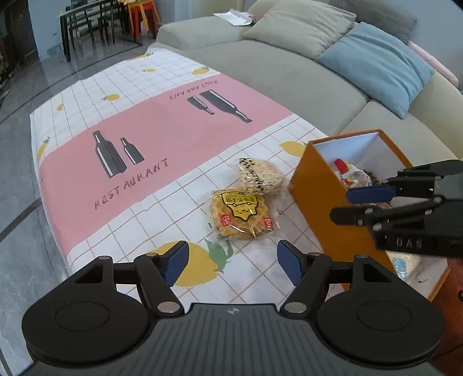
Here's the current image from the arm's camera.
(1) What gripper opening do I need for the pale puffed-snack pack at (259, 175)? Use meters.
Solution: Roughly 0.078 m.
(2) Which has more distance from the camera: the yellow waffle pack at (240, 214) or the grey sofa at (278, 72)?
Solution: Farther: the grey sofa
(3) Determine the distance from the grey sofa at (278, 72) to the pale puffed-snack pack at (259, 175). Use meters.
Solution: Close to 0.518 m.
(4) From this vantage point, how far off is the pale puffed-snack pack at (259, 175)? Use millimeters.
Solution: Looks like 348 mm.
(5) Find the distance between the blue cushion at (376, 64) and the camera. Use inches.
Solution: I'd estimate 23.5 in.
